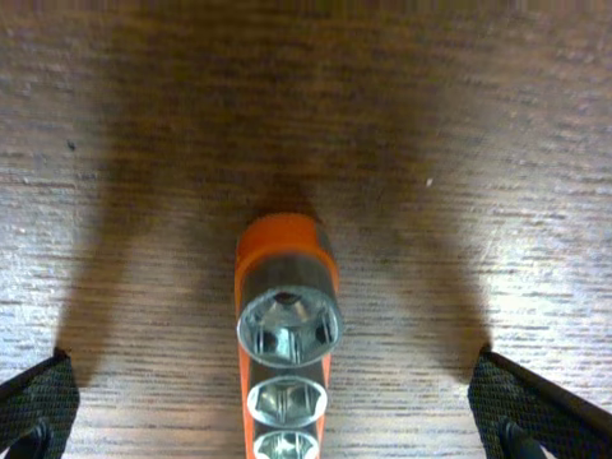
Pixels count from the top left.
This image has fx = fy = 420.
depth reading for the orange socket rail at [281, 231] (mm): 72
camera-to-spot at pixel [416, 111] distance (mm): 70
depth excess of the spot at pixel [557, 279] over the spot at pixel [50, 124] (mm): 23
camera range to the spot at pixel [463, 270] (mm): 87
